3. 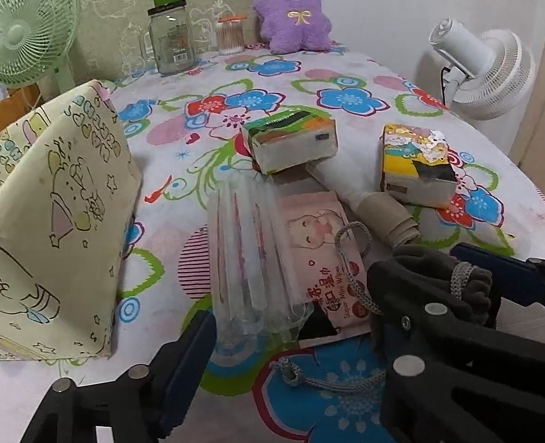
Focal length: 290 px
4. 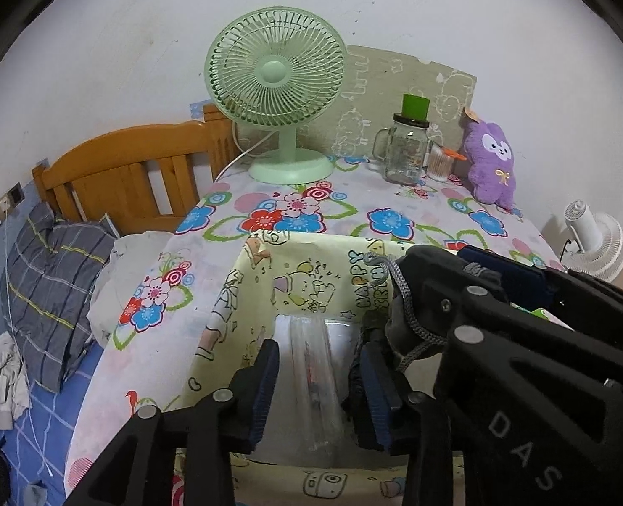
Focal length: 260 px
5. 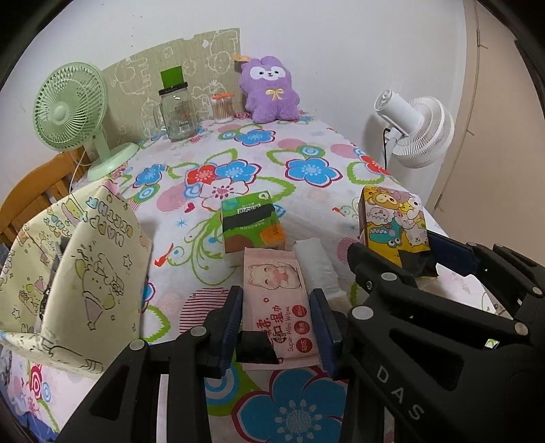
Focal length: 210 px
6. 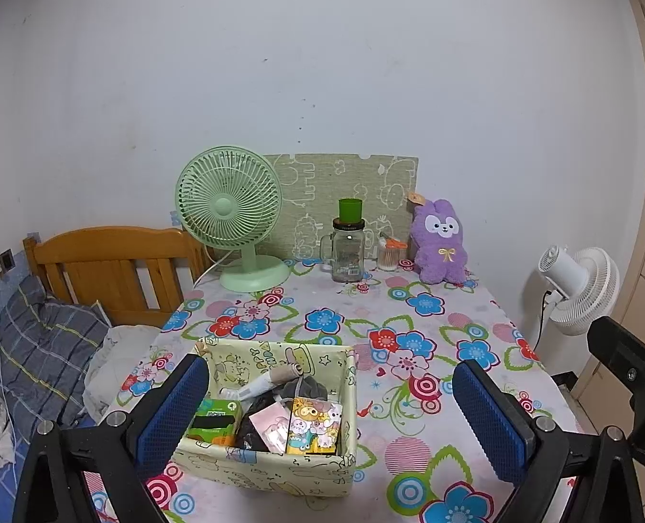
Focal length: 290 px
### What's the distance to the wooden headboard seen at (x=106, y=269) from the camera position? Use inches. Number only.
31.7

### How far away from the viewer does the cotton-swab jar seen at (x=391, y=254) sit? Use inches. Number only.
28.2

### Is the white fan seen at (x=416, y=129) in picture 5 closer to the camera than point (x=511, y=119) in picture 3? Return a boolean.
true

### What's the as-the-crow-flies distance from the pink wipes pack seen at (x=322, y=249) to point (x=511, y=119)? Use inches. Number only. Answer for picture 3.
48.3

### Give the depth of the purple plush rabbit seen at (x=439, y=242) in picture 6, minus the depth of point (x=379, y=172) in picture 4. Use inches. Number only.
4.9

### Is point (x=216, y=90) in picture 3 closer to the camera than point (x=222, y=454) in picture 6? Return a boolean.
false

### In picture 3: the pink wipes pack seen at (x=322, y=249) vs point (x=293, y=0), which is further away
point (x=293, y=0)

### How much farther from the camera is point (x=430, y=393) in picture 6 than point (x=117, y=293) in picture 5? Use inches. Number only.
9.6

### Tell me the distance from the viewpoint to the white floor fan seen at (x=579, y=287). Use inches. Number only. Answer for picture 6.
23.8

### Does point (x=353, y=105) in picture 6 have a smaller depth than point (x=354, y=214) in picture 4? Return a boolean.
false

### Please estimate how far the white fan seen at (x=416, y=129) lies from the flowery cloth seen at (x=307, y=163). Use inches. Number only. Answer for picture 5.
19.8

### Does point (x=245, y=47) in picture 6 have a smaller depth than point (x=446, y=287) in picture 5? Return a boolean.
false

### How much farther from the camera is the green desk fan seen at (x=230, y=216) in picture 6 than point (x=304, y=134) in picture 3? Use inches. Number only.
14.0

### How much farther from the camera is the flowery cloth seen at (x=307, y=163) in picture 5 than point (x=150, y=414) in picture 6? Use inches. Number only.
9.2

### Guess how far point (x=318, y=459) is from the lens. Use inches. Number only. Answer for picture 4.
5.5

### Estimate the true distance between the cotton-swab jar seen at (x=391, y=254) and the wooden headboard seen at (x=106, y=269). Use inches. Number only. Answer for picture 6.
36.0

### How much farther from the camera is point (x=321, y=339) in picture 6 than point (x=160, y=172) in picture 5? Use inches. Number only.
6.8

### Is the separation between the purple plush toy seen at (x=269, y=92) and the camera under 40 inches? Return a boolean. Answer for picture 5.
true

